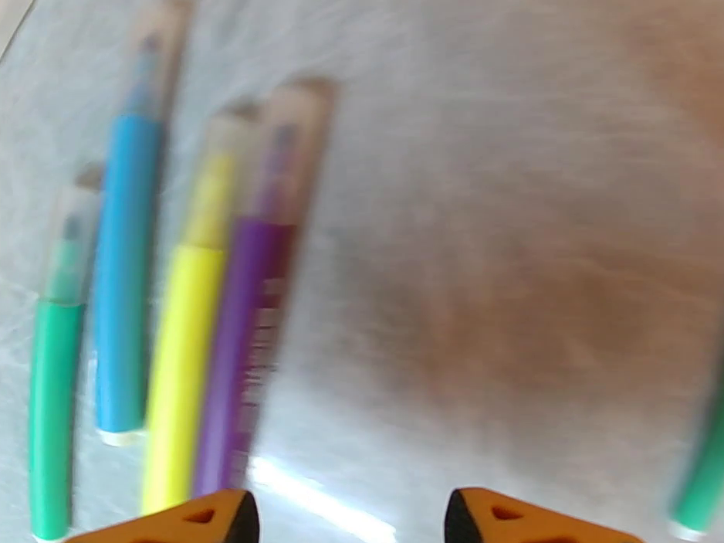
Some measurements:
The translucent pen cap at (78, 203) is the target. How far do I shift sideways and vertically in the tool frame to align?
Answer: 8.5 centimeters to the left and 2.6 centimeters up
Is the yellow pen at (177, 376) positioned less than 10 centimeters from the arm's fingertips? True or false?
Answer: true
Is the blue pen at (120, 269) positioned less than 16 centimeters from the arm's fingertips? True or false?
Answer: true
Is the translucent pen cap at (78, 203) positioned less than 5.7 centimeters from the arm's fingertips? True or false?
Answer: false
